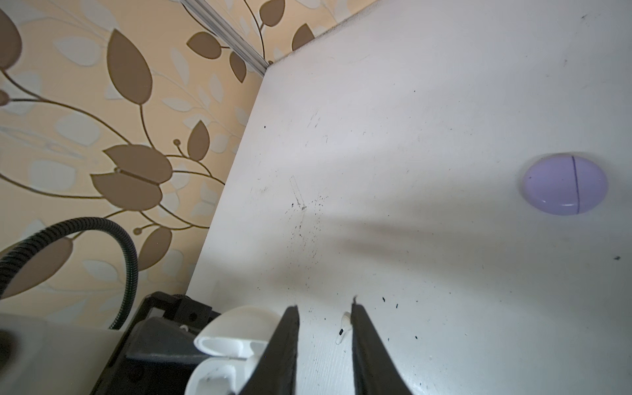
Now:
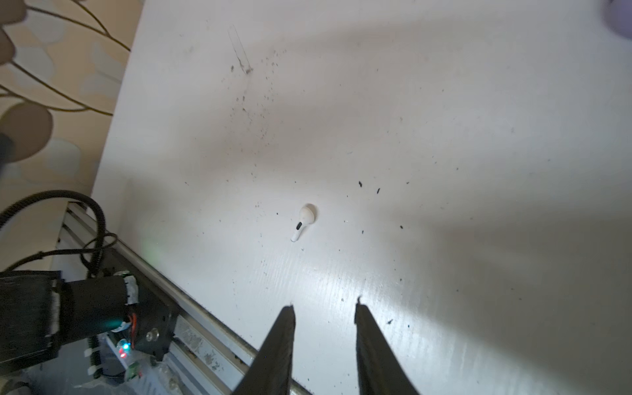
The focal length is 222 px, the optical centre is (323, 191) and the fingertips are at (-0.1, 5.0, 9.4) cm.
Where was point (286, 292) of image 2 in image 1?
[333, 389]
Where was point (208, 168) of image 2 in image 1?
[274, 277]
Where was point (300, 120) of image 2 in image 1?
[339, 247]
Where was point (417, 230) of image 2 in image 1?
[428, 341]
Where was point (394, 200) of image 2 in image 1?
[409, 315]
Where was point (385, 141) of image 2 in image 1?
[398, 267]
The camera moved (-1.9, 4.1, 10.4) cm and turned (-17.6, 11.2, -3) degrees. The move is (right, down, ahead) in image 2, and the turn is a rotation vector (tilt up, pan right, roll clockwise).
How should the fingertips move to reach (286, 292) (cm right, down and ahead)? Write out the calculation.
Match in image 1: (333, 389)
Lens distortion: small
Without the rotation = (333, 389) rotated by (17.6, -11.2, 3) degrees = (284, 291)
Shift in x = 284 - 286 = -2 px, too small to triangulate
Estimated depth: about 20.5 cm
Right of the camera: about -3.5 cm
Down from the camera: about 8.8 cm
Offset = (right, down, depth) - fingertips = (-3.5, 8.8, 20.5) - (-0.1, 5.0, 9.4) = (-3.4, 3.8, 11.1) cm
Between the fingers? no
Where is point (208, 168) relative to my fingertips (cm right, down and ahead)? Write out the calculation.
Match in image 1: (274, 277)
Lens distortion: small, but non-square pixels can throw off triangulation
Estimated depth: about 27.8 cm
Right of the camera: about -14.6 cm
Down from the camera: about -2.7 cm
Offset = (right, down, depth) - fingertips = (-14.6, -2.7, 27.8) - (-0.1, 5.0, 9.4) = (-14.5, -7.7, 18.4) cm
Between the fingers? no
